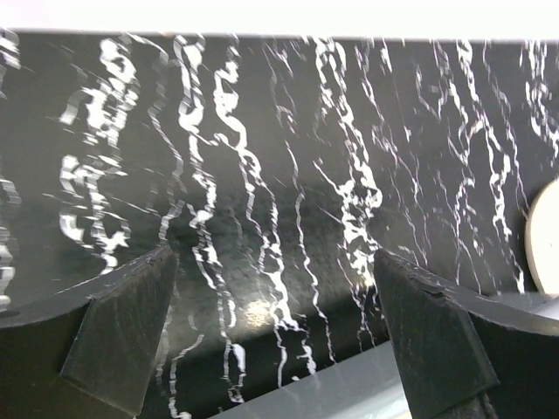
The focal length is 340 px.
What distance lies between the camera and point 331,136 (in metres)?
0.394

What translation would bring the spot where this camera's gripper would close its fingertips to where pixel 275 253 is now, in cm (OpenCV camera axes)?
(-0.3, 2.3, 20.4)

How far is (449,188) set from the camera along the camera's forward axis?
429 millimetres

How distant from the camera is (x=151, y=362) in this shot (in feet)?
0.390

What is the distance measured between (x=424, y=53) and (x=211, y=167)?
1.085ft

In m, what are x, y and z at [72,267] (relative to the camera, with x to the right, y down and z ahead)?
(-0.185, 0.049, 0.300)

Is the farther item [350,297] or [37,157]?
[350,297]

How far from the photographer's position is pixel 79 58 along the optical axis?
0.330 metres

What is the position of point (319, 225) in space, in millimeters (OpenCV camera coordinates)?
(42, 14, 372)

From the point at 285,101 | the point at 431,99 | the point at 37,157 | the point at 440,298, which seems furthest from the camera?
the point at 431,99

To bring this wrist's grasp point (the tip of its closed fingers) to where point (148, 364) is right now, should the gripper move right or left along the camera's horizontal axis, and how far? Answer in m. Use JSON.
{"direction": "left", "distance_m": 0.044}

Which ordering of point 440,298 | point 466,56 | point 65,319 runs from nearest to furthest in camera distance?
point 65,319, point 440,298, point 466,56

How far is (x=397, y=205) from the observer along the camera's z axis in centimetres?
40.4

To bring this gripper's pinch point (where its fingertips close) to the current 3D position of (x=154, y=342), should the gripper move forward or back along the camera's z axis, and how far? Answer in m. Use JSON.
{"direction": "back", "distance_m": 0.025}

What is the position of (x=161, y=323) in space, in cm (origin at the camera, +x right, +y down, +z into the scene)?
(-4.5, 4.2, 12.8)

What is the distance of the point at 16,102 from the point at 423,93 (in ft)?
1.485

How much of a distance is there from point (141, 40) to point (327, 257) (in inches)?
11.83

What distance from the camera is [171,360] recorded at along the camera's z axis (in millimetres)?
310

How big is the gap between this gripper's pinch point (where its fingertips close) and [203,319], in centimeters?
20.5

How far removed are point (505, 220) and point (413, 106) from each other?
19.4cm

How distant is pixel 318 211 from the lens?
14.73 inches

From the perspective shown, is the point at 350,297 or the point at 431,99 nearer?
the point at 350,297

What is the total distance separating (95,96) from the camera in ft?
1.079

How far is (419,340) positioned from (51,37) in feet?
1.324

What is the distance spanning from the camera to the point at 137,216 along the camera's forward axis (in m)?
0.322

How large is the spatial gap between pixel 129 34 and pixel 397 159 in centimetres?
32.8
